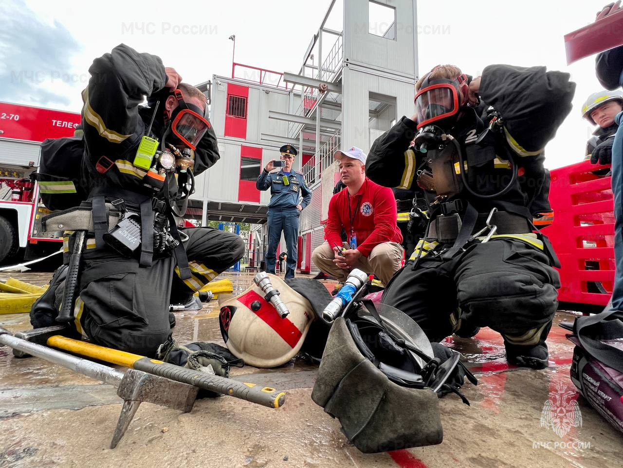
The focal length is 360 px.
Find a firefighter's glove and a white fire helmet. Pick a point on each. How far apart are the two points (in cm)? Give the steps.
Firefighter's glove: pixel (199, 357), depth ≈ 112.7 cm
White fire helmet: pixel (267, 324), depth ≈ 120.6 cm
Difference in the image plane ≈ 21.6 cm
Depth difference = 120.6 - 112.7 = 7.9 cm
Total distance = sqrt(difference in the image plane^2 + depth difference^2) = sqrt(21.6^2 + 7.9^2) = 23.0 cm
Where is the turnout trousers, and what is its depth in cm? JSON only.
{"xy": [140, 289], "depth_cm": 132.2}
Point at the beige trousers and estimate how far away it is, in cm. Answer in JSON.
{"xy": [369, 264], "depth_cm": 229.0}
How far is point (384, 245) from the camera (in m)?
2.194
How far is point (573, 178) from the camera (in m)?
2.551
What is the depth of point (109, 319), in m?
1.238
